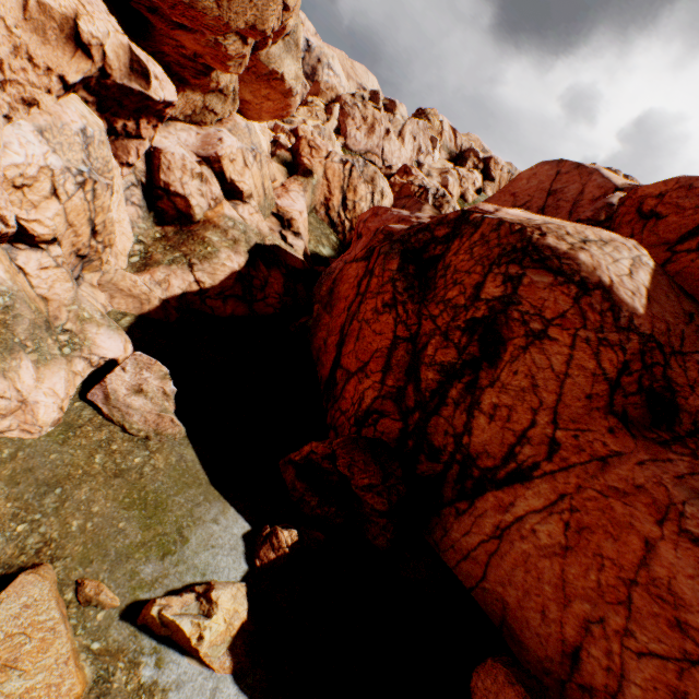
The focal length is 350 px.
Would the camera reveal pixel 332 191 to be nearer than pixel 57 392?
No

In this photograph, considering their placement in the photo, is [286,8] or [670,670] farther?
[286,8]

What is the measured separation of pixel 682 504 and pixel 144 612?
14220 millimetres

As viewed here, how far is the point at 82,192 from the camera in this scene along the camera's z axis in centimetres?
1192

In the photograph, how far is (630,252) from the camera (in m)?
12.5

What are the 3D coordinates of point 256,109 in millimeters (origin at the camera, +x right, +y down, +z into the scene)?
(-6951, -17845, 26016)

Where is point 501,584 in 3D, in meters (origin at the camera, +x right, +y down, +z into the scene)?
(4.96, 7.66, 11.37)

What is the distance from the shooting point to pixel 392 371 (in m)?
14.2

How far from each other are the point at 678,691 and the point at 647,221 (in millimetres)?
19813

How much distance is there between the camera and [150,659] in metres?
7.82

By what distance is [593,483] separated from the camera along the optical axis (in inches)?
420

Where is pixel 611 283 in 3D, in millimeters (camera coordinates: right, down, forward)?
(8437, -2131, 11273)

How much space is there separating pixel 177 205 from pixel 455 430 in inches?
762

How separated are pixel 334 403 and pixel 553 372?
29.6ft

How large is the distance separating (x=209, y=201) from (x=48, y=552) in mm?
18895

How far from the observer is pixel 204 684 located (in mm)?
7867

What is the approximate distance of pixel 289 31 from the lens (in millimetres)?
21344

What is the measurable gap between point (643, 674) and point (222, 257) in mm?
22789

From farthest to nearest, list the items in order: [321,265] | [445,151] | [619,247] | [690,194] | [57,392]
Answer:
[445,151] > [321,265] > [690,194] > [619,247] > [57,392]

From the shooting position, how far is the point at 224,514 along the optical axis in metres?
11.2

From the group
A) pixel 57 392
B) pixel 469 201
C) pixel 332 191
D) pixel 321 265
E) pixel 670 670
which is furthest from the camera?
pixel 469 201

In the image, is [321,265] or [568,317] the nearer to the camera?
[568,317]

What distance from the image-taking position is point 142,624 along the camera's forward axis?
8.22 m
